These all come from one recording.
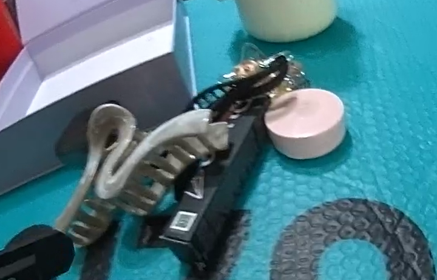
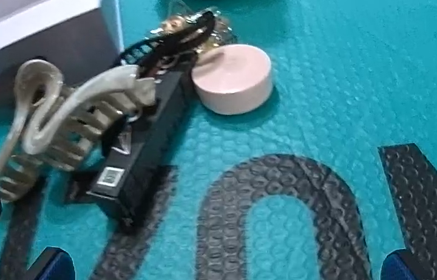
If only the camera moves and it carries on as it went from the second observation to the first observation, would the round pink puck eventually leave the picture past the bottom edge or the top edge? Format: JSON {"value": "the bottom edge"}
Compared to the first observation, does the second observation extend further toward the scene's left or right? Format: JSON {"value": "right"}
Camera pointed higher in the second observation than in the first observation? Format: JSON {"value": "no"}
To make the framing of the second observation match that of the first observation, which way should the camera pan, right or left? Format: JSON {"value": "left"}
